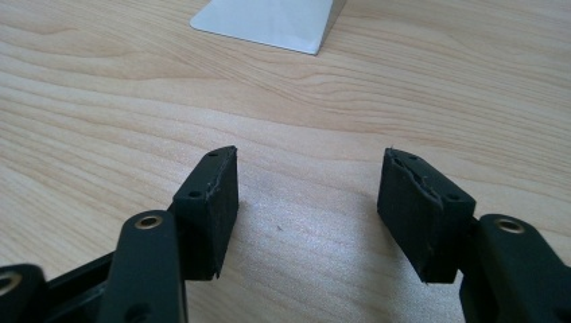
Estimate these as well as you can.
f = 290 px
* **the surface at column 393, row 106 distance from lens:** 0.139 meters
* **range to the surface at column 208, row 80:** 0.149 meters
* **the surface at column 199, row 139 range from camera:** 0.126 meters
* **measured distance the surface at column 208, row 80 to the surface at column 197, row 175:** 0.088 meters
